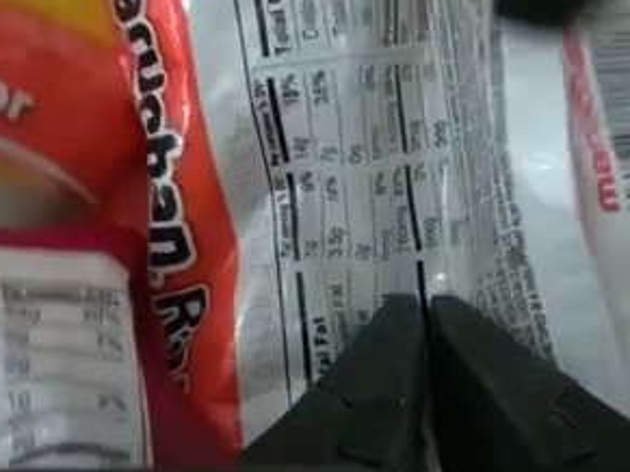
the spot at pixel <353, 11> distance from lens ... 10 centimeters
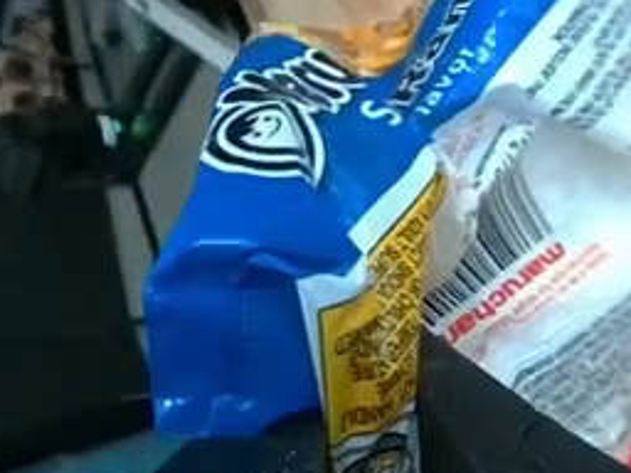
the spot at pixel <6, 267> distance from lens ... 267 centimeters
